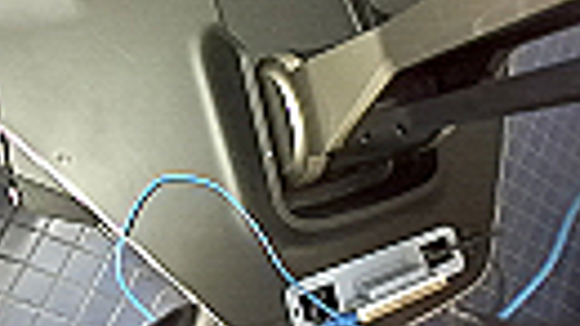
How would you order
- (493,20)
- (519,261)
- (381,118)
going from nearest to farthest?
1. (493,20)
2. (381,118)
3. (519,261)

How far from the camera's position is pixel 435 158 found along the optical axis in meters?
0.463

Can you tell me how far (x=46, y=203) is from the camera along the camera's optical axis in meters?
0.378

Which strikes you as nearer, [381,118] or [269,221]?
[381,118]

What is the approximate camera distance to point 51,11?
354 millimetres

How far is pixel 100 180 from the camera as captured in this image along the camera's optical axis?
0.344 m

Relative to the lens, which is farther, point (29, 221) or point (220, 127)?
point (29, 221)

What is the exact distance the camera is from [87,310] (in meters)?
0.613

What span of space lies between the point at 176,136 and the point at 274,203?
11.5cm

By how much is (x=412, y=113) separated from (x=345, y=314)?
0.749ft

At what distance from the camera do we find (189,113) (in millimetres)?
388

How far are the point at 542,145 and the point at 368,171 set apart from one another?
791 mm

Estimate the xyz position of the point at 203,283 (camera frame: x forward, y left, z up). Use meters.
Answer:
(0.367, 0.082, -0.113)

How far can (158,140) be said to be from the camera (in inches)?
14.64

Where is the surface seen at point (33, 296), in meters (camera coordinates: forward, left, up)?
(0.580, 0.399, -0.209)

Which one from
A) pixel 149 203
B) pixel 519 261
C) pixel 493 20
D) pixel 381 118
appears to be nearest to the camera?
pixel 493 20

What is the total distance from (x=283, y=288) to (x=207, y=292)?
7.7cm

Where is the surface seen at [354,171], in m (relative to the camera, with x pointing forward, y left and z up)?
(0.478, -0.074, -0.011)

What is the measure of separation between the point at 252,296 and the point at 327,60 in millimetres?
232

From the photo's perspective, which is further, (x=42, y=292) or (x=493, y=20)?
(x=42, y=292)

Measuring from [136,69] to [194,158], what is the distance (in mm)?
104

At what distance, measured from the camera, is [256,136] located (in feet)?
1.245

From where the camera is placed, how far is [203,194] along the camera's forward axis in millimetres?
380
